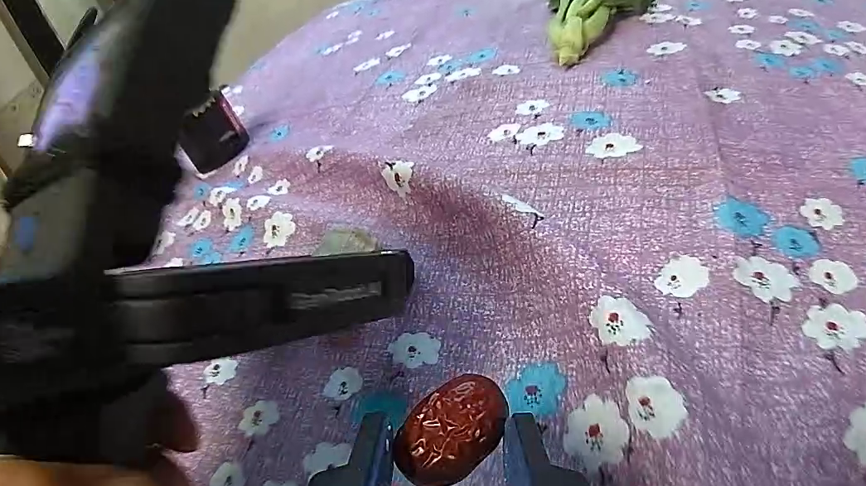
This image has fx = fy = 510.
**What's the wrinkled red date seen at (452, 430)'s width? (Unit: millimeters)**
That'd be about 21 mm.

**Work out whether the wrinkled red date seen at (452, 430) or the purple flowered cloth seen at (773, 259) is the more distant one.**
The purple flowered cloth, I'd say.

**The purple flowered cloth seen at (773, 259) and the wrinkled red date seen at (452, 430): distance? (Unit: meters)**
My estimate is 0.141 m.

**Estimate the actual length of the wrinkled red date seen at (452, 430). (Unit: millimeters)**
Estimated 32 mm.

